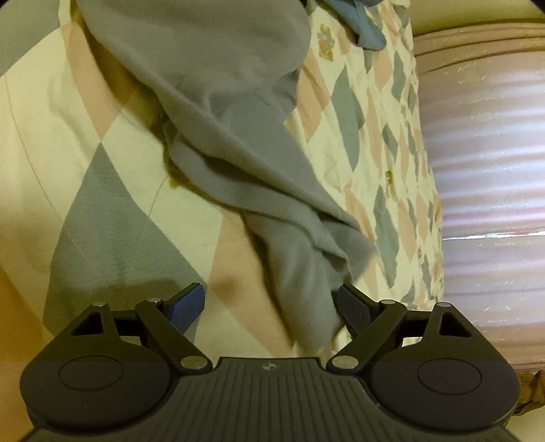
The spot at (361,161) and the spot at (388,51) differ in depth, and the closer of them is the spot at (361,161).
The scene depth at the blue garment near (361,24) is 0.348 m.
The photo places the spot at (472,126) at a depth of 1.176 m.
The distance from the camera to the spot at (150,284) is 0.144 m.
